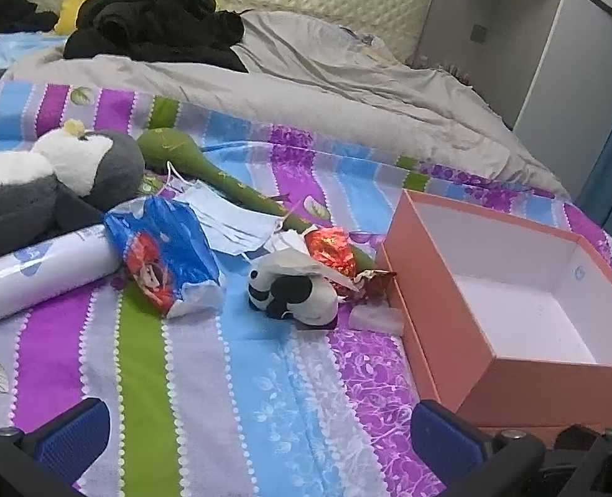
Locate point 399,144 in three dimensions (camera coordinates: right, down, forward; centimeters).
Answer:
(19.3, -21.5, 93.1)

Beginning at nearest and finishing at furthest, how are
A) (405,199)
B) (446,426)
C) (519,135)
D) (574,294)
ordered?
(446,426)
(405,199)
(574,294)
(519,135)

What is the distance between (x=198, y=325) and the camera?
0.477m

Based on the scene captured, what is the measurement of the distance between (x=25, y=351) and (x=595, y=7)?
252.6cm

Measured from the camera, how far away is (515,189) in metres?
0.994

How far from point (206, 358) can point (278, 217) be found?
9.32 inches

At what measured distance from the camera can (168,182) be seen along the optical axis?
0.692m

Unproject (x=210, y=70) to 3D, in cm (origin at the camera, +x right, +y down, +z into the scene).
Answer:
(-20.6, -40.7, 98.6)

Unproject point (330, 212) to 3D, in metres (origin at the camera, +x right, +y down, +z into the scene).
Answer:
(0.040, -0.058, 0.746)

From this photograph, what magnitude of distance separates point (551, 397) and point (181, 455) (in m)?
0.348

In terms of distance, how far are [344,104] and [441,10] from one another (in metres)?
1.602

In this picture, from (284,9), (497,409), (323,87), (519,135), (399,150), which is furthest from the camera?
(519,135)

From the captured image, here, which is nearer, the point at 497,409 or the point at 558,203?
the point at 497,409

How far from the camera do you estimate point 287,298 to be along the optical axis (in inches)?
18.75

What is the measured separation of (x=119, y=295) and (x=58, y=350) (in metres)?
0.112

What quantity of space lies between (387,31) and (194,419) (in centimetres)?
213.8

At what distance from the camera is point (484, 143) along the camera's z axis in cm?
109.1

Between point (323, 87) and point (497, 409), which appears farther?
point (323, 87)

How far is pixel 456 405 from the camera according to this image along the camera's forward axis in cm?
39.5

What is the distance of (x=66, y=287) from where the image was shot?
45.5cm

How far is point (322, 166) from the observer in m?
0.848

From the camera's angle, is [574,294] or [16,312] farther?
[574,294]

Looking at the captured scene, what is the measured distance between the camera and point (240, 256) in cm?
59.2
